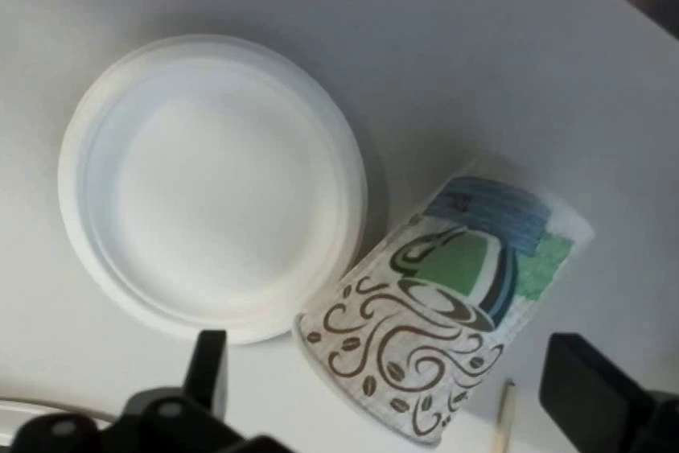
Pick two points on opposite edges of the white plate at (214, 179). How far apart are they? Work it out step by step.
Actual size ≈ 15.1 cm
Edges: (105, 291), (315, 81)
Size in pixels = √((315 − 105)² + (291 − 81)²) = 297 px
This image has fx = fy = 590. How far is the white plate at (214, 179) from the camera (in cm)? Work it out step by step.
Depth = focal length × actual size ÷ size in pixels = 590 × 15.1 ÷ 297 = 30.0 cm
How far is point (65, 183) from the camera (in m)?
0.295
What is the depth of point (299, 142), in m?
0.282
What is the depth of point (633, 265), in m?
0.290
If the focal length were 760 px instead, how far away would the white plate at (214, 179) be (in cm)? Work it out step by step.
Depth = focal length × actual size ÷ size in pixels = 760 × 15.1 ÷ 297 = 38.6 cm
